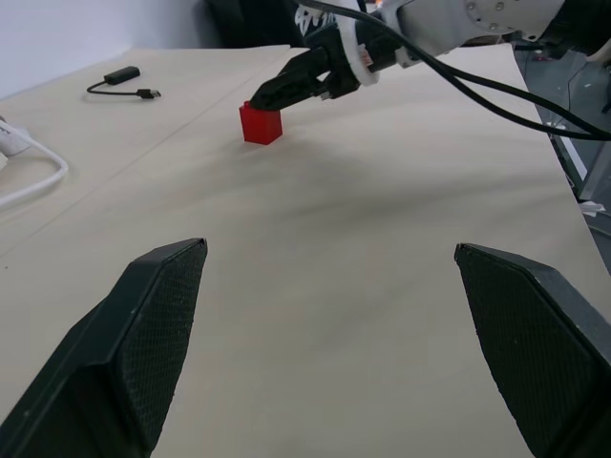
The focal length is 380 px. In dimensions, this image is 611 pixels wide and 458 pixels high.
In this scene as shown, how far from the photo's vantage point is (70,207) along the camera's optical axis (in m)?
0.341

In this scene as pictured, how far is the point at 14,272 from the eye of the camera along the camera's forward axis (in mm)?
275

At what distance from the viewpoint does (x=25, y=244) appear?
30.2 centimetres

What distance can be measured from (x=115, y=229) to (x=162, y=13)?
742 mm

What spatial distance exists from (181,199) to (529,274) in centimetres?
30.4

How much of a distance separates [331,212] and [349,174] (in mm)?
58

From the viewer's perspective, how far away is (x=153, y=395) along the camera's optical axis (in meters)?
0.068

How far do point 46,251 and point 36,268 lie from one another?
0.069 ft

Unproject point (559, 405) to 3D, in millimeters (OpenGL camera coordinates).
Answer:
(43, -30, -63)

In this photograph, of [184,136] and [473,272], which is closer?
[473,272]

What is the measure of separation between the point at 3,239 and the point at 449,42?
0.401 metres

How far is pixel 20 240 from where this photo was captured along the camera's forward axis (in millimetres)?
308

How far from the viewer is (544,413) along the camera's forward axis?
67 mm

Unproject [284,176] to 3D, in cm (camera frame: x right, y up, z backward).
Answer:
(-1.9, 4.9, -34.6)

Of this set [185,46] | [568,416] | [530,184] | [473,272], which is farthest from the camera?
[185,46]

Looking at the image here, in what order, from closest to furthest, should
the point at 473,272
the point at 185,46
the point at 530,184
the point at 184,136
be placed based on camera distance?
the point at 473,272, the point at 530,184, the point at 184,136, the point at 185,46

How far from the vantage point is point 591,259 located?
23.1cm

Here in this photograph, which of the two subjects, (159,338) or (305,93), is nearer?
(159,338)

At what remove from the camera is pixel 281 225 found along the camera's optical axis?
0.939 ft

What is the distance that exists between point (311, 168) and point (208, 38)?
0.779 metres

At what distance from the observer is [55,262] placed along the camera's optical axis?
0.279 m

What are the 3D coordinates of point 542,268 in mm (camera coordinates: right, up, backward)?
(48, -8, -75)

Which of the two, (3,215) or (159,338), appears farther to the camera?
(3,215)
